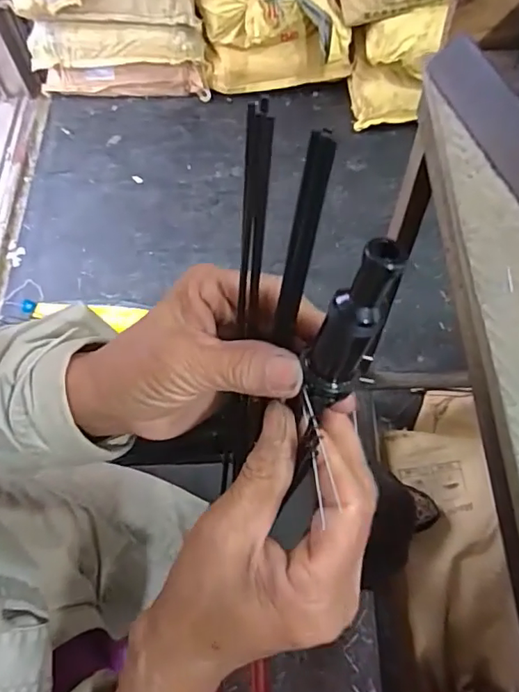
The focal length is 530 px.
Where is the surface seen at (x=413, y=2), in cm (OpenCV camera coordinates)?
(37.1, -82.5, 126.3)

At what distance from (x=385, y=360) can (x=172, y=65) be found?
1.042 metres

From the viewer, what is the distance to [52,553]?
0.360 m

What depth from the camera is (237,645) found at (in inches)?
7.61

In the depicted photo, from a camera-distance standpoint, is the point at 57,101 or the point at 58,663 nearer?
the point at 58,663

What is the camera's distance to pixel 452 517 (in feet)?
2.958

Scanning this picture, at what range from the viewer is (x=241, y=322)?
230mm

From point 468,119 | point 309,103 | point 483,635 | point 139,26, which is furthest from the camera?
point 309,103

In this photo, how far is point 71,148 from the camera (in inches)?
61.53

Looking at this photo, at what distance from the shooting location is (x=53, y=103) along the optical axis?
5.289 ft

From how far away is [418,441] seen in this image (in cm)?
98.6

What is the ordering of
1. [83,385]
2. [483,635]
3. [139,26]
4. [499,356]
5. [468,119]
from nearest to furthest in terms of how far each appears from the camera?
1. [83,385]
2. [499,356]
3. [468,119]
4. [483,635]
5. [139,26]

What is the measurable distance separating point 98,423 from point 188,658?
109mm

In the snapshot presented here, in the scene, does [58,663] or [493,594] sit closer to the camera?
[58,663]

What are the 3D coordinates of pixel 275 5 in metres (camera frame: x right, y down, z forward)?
(0.042, -0.889, 1.379)

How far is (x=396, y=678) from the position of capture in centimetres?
80.8

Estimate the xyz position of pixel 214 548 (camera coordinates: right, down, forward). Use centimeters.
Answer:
(-1.6, 7.5, 19.7)

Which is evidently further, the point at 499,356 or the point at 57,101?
the point at 57,101

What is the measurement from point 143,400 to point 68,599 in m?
0.205

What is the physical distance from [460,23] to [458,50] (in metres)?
0.031

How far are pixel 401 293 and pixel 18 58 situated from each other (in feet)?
4.150

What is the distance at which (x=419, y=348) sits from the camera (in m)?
1.206

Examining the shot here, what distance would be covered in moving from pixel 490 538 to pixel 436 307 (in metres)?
0.567
